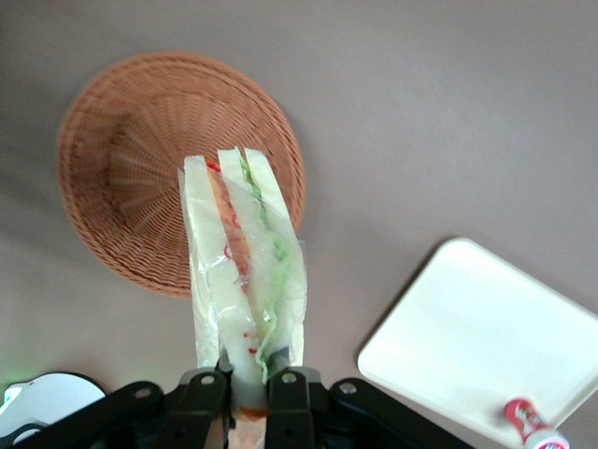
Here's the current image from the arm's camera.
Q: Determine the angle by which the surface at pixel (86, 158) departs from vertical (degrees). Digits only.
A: 29
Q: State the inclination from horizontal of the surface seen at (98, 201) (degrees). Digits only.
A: 60
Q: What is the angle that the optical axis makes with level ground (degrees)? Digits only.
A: 72
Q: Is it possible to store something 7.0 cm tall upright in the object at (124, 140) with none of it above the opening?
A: No
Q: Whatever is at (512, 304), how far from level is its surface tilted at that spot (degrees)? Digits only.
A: 0
